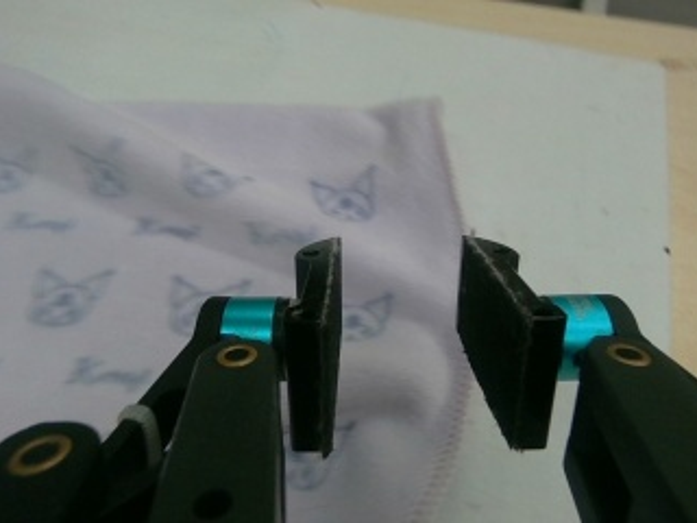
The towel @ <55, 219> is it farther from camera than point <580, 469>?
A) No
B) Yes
B
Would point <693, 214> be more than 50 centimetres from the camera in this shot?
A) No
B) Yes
A
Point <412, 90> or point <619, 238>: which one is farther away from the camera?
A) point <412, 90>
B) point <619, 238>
A
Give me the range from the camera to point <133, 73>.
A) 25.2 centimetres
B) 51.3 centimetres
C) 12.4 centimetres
A
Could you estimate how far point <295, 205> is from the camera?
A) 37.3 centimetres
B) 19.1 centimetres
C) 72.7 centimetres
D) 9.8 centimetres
B
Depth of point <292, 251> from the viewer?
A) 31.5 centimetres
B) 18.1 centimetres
B
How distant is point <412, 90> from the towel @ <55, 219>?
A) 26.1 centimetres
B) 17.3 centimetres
B
